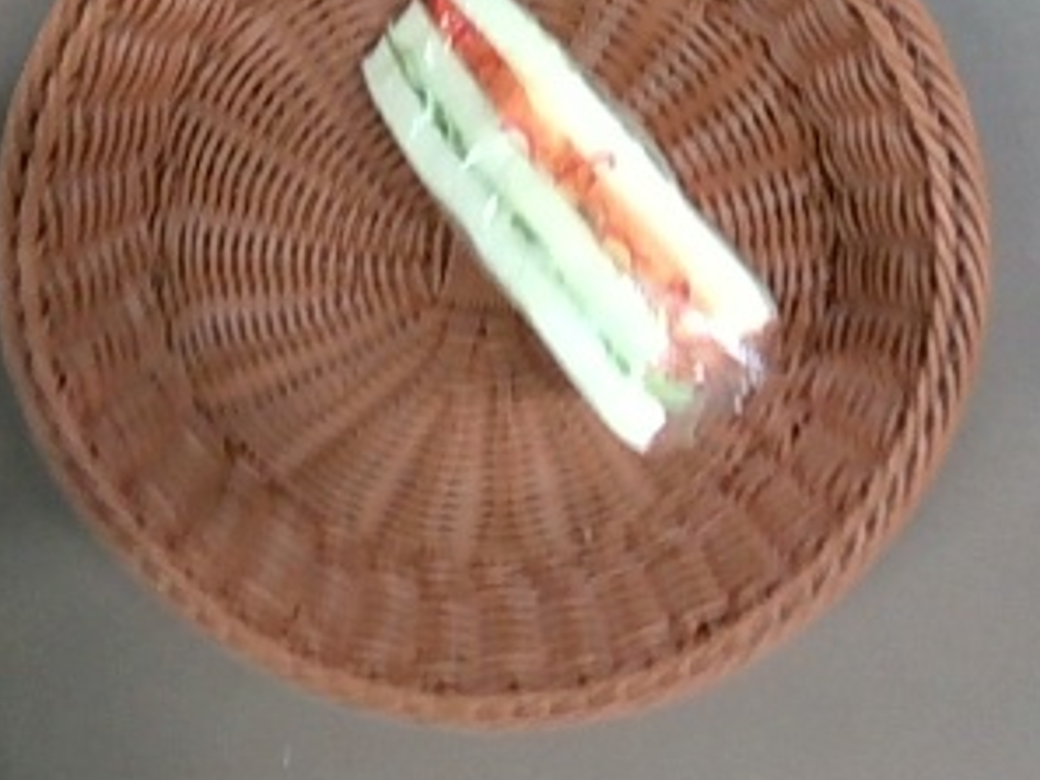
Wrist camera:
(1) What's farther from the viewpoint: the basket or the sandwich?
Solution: the basket
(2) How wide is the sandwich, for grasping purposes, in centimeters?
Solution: 5.2 centimetres
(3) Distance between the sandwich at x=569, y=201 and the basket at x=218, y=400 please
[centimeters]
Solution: 16.5 centimetres
